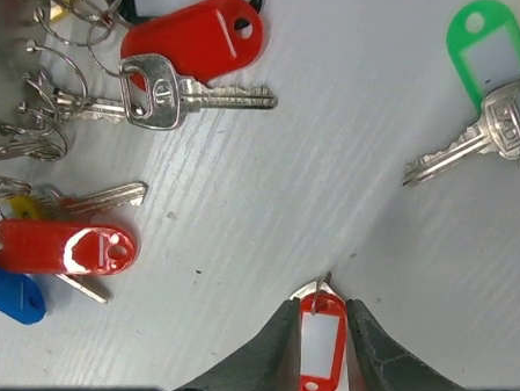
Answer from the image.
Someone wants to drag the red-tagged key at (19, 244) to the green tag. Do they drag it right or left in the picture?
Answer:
right
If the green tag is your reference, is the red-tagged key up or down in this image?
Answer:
down
